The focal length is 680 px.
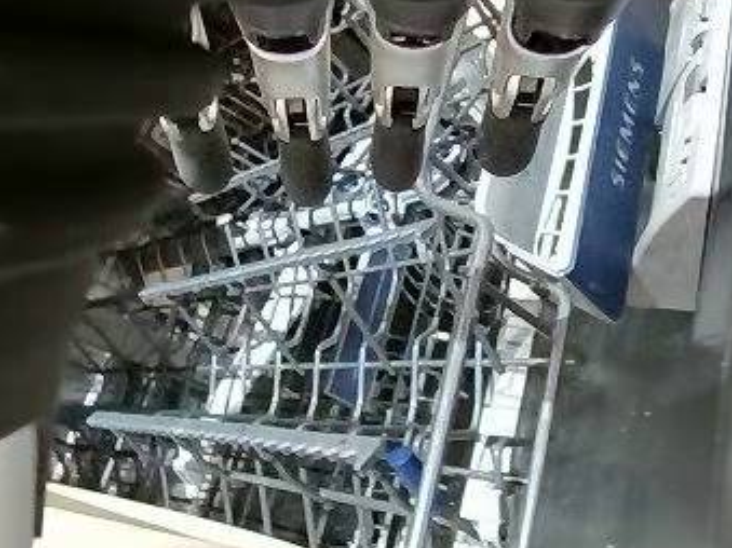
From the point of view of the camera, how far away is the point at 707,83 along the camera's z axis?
0.923 ft

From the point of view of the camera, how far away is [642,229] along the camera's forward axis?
0.32 meters

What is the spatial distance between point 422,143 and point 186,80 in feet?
0.39

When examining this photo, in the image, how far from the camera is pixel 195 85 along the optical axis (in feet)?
0.22

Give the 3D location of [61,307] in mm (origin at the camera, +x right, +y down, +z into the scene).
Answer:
(-29, 3, 64)

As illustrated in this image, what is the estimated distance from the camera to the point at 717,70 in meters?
0.28

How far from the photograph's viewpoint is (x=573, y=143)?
33.4 cm

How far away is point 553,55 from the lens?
5.46 inches

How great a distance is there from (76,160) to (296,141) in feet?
0.38

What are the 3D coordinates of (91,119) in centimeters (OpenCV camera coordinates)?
(-2.3, -1.3, 5.7)

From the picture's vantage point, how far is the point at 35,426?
0.07m

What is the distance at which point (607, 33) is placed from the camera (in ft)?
1.15

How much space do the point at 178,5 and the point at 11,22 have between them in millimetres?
15

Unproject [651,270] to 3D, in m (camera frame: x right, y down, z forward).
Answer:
(0.122, 0.000, 0.308)

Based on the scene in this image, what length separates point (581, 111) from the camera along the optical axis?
339 mm
